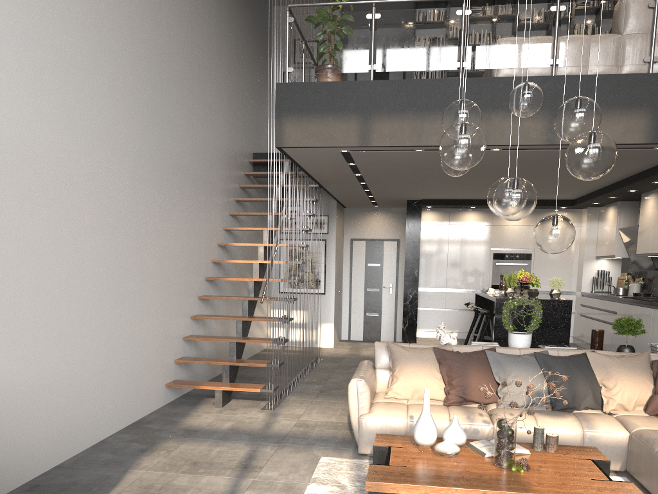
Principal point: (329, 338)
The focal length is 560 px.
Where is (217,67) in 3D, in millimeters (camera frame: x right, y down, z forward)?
(-1423, -3460, 7177)

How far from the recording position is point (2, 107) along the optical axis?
3.49 meters

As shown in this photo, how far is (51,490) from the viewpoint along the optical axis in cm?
372

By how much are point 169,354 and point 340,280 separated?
5.44 meters

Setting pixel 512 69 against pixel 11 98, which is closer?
pixel 11 98

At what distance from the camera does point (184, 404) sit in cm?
602

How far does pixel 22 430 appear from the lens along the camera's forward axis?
378 centimetres

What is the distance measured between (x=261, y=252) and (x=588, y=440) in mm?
4644

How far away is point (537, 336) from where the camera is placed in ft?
22.7

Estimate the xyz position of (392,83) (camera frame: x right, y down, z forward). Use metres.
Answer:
(0.59, -2.39, 5.28)

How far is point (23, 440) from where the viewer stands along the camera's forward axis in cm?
379

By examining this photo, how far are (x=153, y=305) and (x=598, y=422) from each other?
415 centimetres

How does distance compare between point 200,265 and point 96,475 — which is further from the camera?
point 200,265

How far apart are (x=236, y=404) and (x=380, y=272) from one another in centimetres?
593

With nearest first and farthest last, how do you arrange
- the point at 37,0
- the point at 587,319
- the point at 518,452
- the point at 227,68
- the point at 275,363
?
1. the point at 518,452
2. the point at 37,0
3. the point at 275,363
4. the point at 227,68
5. the point at 587,319

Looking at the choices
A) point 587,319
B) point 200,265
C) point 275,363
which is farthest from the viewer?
point 587,319

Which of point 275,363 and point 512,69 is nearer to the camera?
point 512,69

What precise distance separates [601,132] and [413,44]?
3.14 metres

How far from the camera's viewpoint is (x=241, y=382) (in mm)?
7211

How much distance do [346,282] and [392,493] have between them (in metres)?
8.35

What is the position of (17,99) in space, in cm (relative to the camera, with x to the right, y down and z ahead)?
(-200, -153, 361)

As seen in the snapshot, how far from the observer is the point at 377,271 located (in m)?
11.3

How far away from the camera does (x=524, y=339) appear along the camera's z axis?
17.3 feet
